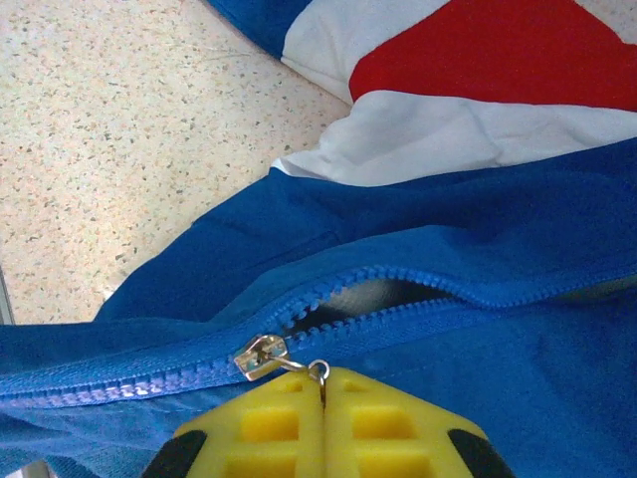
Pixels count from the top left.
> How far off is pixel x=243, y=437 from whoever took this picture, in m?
~0.068 metres
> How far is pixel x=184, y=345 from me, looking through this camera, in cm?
~10.3 centimetres
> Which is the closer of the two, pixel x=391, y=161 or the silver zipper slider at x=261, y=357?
the silver zipper slider at x=261, y=357
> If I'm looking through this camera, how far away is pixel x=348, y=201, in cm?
~21.8 centimetres
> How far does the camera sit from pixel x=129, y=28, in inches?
~11.3 inches
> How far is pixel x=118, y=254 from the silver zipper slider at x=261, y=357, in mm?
~179 millimetres
